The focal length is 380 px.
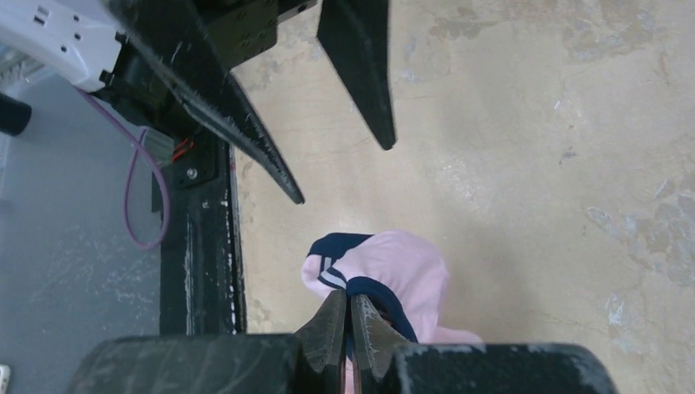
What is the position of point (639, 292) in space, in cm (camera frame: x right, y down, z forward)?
(23.5, 7.7, 29.3)

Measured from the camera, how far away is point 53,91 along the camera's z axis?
2.414 feet

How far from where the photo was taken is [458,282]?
1.151 ft

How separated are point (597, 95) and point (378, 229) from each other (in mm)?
247

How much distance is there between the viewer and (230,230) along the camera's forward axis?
0.477 meters

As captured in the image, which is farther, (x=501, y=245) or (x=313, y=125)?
(x=313, y=125)

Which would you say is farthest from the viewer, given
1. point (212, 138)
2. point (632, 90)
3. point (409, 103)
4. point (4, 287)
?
point (4, 287)

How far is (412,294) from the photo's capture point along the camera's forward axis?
166mm

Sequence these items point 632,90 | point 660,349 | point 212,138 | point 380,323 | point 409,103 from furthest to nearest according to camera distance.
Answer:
point 212,138, point 409,103, point 632,90, point 660,349, point 380,323

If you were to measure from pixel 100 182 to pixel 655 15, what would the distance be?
74.0 centimetres

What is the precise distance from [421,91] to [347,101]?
3.62 inches

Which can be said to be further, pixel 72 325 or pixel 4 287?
pixel 4 287

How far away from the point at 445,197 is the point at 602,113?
0.162 m

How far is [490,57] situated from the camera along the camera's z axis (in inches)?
15.86

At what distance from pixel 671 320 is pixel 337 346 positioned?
32.5 cm

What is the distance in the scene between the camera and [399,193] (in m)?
0.400

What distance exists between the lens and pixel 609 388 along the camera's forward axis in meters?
0.029

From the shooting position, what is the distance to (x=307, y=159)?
46.1cm

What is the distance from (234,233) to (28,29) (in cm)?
28.1

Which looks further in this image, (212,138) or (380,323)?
(212,138)

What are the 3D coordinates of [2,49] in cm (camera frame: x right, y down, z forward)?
(-76.3, -32.6, 84.5)

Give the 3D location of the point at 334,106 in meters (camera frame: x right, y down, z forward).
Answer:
(-0.017, -0.112, 0.468)

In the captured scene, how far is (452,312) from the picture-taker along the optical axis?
345mm
